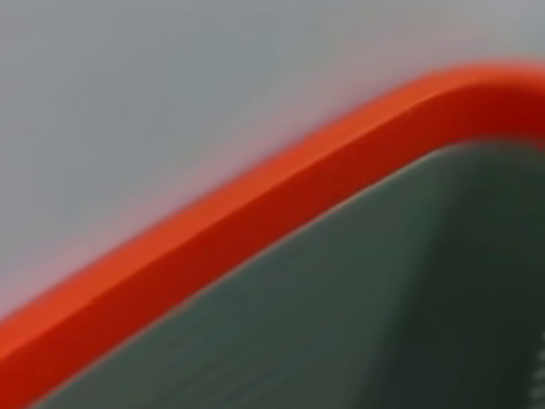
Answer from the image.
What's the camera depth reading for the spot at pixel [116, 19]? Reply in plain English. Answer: From the viewpoint of this photo, the spot at pixel [116, 19] is 0.265 metres away.
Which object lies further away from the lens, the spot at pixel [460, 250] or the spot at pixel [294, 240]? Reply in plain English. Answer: Of the spot at pixel [460, 250] and the spot at pixel [294, 240], the more distant from the viewpoint is the spot at pixel [460, 250].
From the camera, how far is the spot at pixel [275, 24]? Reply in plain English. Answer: From the lens, the spot at pixel [275, 24] is about 0.300 metres away.
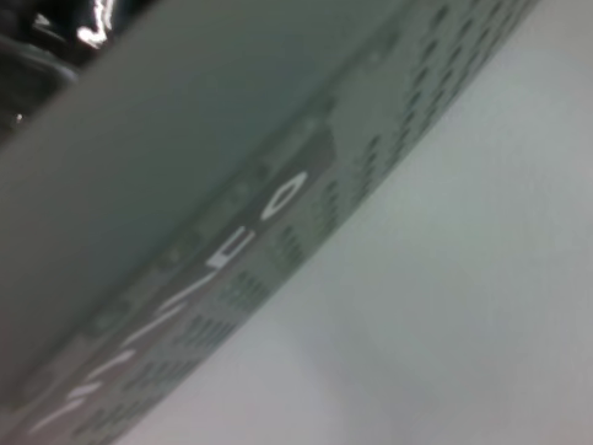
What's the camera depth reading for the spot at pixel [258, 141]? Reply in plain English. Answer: From the viewpoint of this photo, the spot at pixel [258, 141] is 0.072 metres away.
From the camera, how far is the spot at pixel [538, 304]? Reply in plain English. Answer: From the lens, the spot at pixel [538, 304] is about 0.195 metres away.
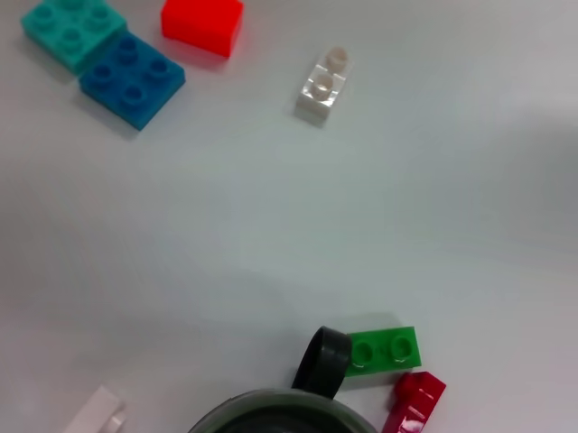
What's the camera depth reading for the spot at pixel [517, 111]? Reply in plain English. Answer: From the viewpoint of this photo, the spot at pixel [517, 111] is 0.265 metres away.
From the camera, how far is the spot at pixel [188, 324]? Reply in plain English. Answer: From the lens, the spot at pixel [188, 324] is about 0.214 metres away.
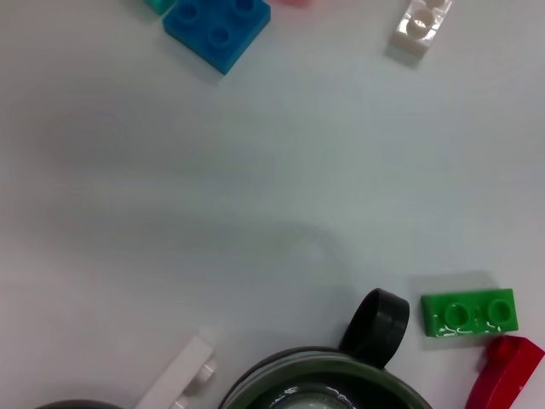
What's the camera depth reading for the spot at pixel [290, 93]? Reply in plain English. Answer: From the viewpoint of this photo, the spot at pixel [290, 93] is 0.214 metres away.
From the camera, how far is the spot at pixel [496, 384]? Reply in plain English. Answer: From the lens, the spot at pixel [496, 384] is about 0.186 metres away.
